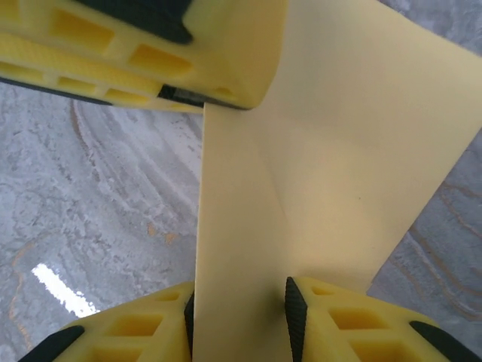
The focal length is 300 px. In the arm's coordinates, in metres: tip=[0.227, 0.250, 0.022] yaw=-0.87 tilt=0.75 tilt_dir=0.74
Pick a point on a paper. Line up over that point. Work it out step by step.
Paper: at (339, 151)
Where the gripper would land: (245, 292)
Offset right in the picture ≈ 0.036 m
Offset up in the picture ≈ 0.049 m
Picture right, in the arm's axes = (cos(yaw), sin(yaw)) = (cos(-0.87), sin(-0.87)) = (0.645, -0.764)
Picture up, in the arm's axes = (-sin(yaw), cos(yaw)) = (0.764, 0.645)
Move = offset right × picture right + offset up × picture up = 0.036 × (0.645, -0.764) + 0.049 × (0.764, 0.645) = (0.061, 0.004) m
Goal = tip + move = (0.227, 0.250) + (0.061, 0.004) = (0.288, 0.254) m
Distance to move = √(0.061² + 0.004²) = 0.061 m
Lined up before the move (within 0.02 m)? 0.061 ≥ 0.02, so no
